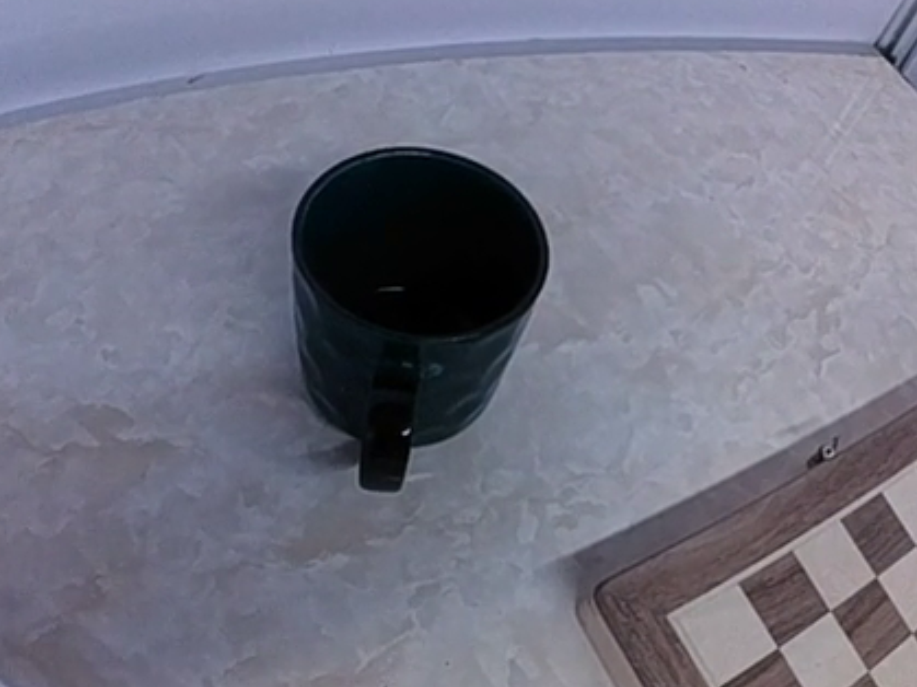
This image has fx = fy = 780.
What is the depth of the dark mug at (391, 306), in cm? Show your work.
Actual size ~ 11.1 cm
Endpoints: (337, 425), (460, 158)
Size in the image = sqrt((460 - 337)**2 + (425 - 158)**2) = 294 px
Distance = focal length * actual size / size in the image = 780 * 11.1 / 294 = 29.4 cm
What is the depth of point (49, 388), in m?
0.275
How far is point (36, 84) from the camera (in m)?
0.366
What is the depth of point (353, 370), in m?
0.255
